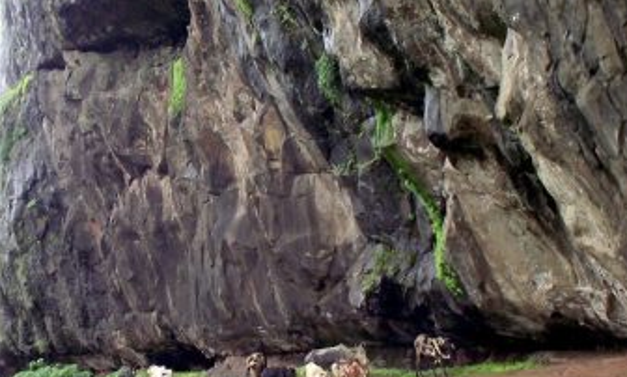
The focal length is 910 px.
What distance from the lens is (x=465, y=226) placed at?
19140 mm

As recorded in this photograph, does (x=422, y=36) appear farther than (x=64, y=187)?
No

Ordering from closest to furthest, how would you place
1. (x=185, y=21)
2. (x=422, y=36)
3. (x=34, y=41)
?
(x=422, y=36) < (x=185, y=21) < (x=34, y=41)

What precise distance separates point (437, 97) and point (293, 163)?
8299 mm

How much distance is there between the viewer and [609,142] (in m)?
13.8

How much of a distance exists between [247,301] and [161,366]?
6473 mm

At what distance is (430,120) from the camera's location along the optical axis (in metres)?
18.0

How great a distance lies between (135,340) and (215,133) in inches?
413

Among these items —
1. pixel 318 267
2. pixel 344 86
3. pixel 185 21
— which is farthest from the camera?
pixel 185 21

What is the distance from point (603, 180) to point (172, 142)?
688 inches

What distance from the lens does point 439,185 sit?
788 inches

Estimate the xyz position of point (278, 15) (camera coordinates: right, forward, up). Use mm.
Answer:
(-842, 21345, 3998)

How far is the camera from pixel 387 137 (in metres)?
20.3

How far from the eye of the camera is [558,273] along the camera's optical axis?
57.8 feet

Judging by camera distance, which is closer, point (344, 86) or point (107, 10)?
point (344, 86)

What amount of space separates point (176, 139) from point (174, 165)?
3.38 feet

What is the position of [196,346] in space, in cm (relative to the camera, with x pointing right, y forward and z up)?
(-401, 3058, -541)

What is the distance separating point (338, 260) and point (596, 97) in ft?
39.3

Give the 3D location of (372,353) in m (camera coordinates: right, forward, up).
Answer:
(1.56, 24.60, -4.48)

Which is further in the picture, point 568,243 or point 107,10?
point 107,10

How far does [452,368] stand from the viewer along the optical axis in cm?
2103

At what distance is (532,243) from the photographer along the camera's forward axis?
17948mm

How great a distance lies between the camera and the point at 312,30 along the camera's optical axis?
2052 cm
